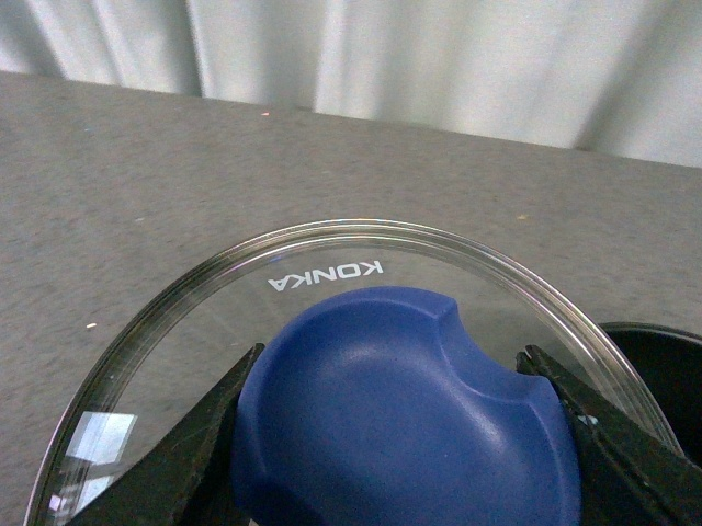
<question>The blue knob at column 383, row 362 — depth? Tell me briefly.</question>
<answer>About 3.5 inches.</answer>
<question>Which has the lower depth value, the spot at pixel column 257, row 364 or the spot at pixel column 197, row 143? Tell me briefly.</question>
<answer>The nearer one is the spot at pixel column 257, row 364.</answer>
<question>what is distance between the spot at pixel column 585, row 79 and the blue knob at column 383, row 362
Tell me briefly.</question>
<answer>16.9 inches or so.</answer>
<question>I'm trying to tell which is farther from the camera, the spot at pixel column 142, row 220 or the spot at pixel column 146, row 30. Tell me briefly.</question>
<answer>Farther: the spot at pixel column 146, row 30</answer>
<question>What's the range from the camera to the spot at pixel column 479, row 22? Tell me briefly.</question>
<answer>Its depth is about 15.2 inches.</answer>
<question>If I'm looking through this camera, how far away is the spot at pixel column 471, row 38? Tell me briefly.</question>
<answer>Roughly 15.8 inches from the viewpoint.</answer>
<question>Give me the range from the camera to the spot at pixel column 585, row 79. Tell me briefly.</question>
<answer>About 16.0 inches from the camera.</answer>
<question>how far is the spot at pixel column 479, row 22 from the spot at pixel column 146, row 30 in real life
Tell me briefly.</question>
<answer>Best guess: 12.8 inches.</answer>
